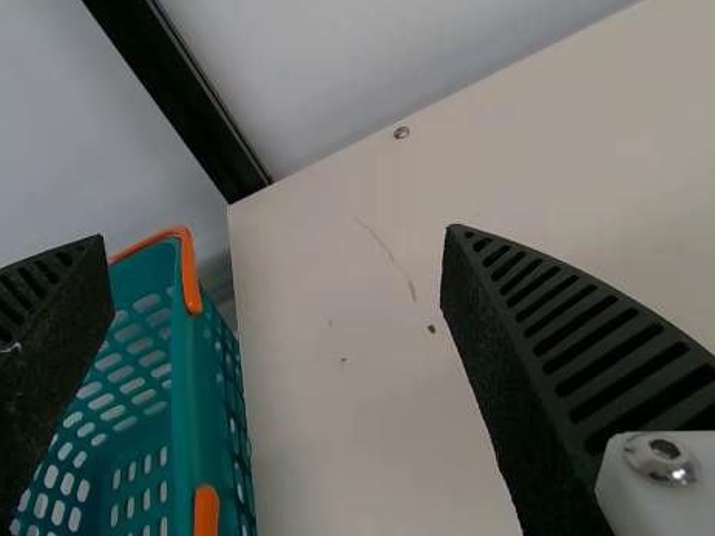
- Which has more distance from the camera: the surface at x=544, y=187 or the surface at x=241, y=135?
- The surface at x=241, y=135
- Measure how much further back the surface at x=646, y=27 is relative to the surface at x=493, y=328. A rough figure will do.
- 15 inches
- how far away is the surface at x=498, y=128 from the camera in this shot
A rough figure will do.
- 18 inches
